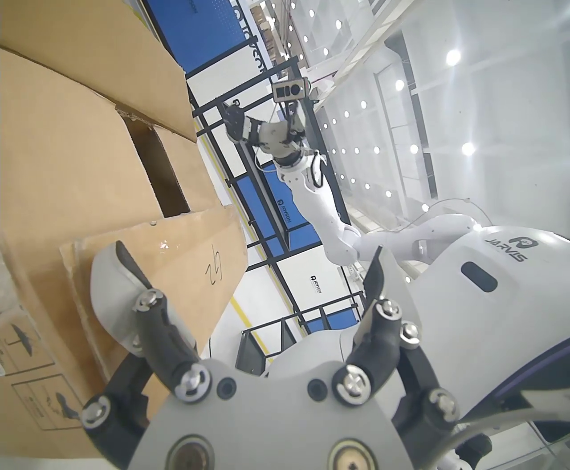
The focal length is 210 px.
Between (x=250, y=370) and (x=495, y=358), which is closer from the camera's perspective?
(x=495, y=358)

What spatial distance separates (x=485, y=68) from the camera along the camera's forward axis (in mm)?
2727

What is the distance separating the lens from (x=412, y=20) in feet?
10.974

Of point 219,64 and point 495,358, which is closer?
point 495,358

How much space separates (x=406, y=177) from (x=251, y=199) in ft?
12.487

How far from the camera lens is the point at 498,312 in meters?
0.265

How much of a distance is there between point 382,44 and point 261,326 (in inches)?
214.70

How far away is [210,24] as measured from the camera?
7.667ft

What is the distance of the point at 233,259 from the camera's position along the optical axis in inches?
12.95

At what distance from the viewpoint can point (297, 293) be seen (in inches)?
148.96

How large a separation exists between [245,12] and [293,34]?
3.285m

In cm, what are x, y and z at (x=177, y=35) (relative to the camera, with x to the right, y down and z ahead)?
(-113.1, -243.7, 237.9)

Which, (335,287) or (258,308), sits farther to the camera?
(335,287)

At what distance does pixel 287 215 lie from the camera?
325.1cm

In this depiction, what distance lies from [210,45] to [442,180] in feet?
15.273

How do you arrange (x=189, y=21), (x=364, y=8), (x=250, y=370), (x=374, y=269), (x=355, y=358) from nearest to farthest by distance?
(x=355, y=358) < (x=374, y=269) < (x=250, y=370) < (x=189, y=21) < (x=364, y=8)

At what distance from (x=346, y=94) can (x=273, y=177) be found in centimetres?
411.5

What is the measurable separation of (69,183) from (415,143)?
5523 mm

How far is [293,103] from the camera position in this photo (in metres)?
0.403

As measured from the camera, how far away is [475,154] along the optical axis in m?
3.378

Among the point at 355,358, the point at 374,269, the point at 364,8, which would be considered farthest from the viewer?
the point at 364,8

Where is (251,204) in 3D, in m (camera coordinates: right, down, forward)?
(-0.314, -0.513, 3.176)

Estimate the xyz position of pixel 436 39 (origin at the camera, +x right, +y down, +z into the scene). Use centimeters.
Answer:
(269.5, -328.7, 315.2)
